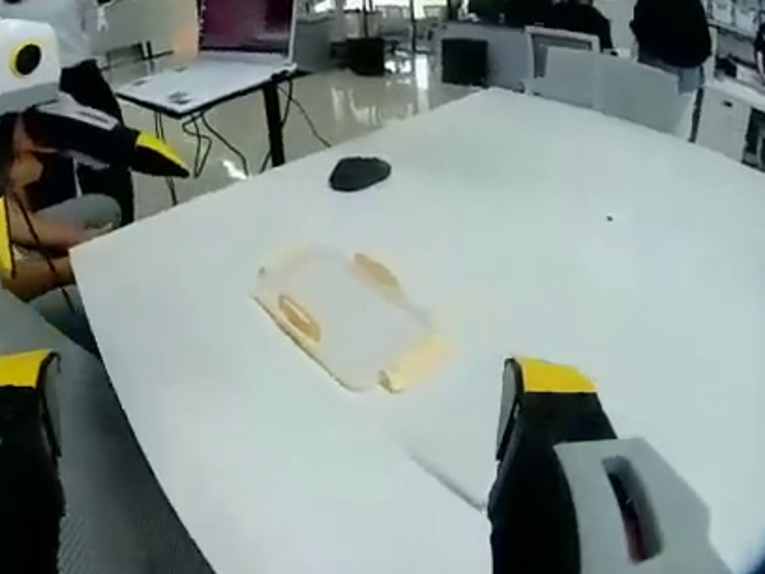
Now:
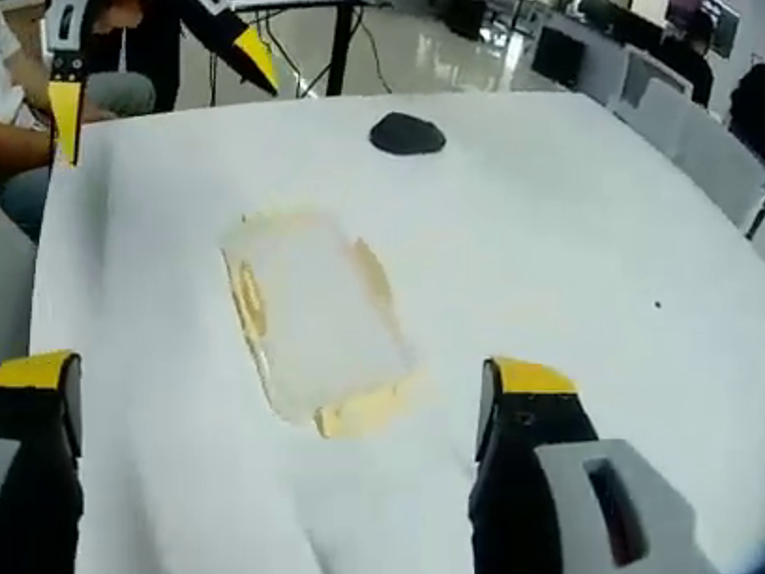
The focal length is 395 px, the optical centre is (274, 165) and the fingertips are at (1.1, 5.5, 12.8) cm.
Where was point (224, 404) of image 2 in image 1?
[307, 399]
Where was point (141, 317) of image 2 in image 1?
[210, 367]
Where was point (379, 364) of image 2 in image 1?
[408, 333]
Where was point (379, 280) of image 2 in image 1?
[383, 274]
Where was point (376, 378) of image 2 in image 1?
[410, 343]
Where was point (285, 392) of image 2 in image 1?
[350, 373]
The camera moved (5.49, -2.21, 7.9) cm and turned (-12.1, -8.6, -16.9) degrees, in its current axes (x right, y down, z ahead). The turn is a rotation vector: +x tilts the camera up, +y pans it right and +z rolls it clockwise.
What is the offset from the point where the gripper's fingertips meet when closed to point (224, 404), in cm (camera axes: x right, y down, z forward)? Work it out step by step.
Same point in image 1: (307, 399)
Lens distortion: large, but it mostly cancels out here
Corrected for the turn = (307, 399) rotated by (12.1, 8.6, 16.9) degrees = (308, 308)
Shift in y = 308 - 404 = -96 px
Pixels from centre = 308 - 165 = 143 px
Depth = (focal length * move down - pixels from centre * move ahead) / shift = (395 * (-2.21) - 143 * 7.9) / (-96) = (-872.95 - 1129.7) / (-96) = -2002.65 / (-96) = 20.9 cm
Right of the camera: about -3.0 cm
Down from the camera: about 14.6 cm
From the fingertips = (right, down, depth) - fingertips = (-3.0, 14.6, 20.9) - (1.1, 5.5, 12.8) = (-4.1, 9.1, 8.1) cm
Is that point where the fingertips would close? no
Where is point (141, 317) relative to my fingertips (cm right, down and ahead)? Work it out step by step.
Same point in image 1: (210, 367)
Lens distortion: large, but it mostly cancels out here
Corrected for the turn = (210, 367) rotated by (12.1, 8.6, 16.9) degrees = (233, 253)
Shift in x = 233 - 141 = 92 px
Pixels from centre = 233 - 274 = -41 px
Depth = (focal length * move right - pixels from centre * move ahead) / shift = (395 * 5.49 - (-41) * 7.9) / 92 = (2168.55 - (-323.9)) / 92 = 2492.45 / 92 = 27.1 cm
Right of the camera: about -10.0 cm
Down from the camera: about 11.5 cm
From the fingertips = (right, down, depth) - fingertips = (-10.0, 11.5, 27.1) - (1.1, 5.5, 12.8) = (-11.1, 6.0, 14.3) cm
Is that point where the fingertips would close? no
